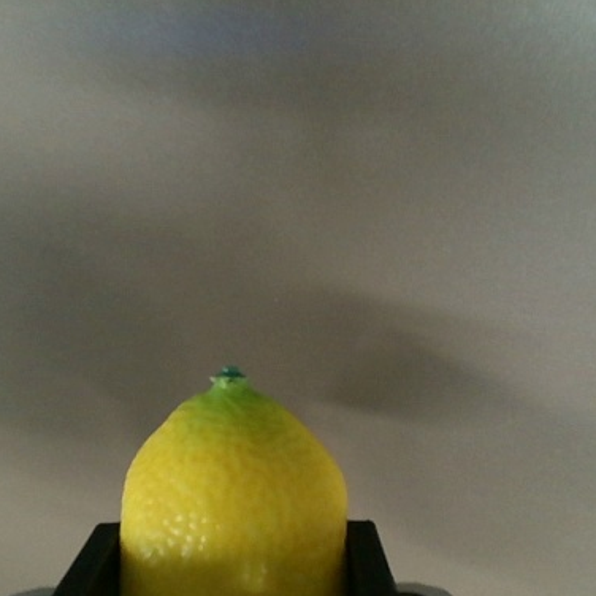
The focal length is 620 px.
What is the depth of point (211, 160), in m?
0.183
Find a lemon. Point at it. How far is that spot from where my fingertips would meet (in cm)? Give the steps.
Where the fingertips would meet: pixel (236, 546), depth ≈ 16.4 cm
Lemon: pixel (235, 493), depth ≈ 12.9 cm
Ahead = object depth − fingertip depth = 12.9 − 16.4 = -3.5 cm
Right of the fingertips ≈ 0.2 cm
Down from the fingertips ≈ -2.4 cm
Total distance = √(ahead² + right² + down²) = √((-3.5)² + 0.2² + (-2.4)²) = 4.2 cm
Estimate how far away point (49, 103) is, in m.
0.188
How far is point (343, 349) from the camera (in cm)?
20.2
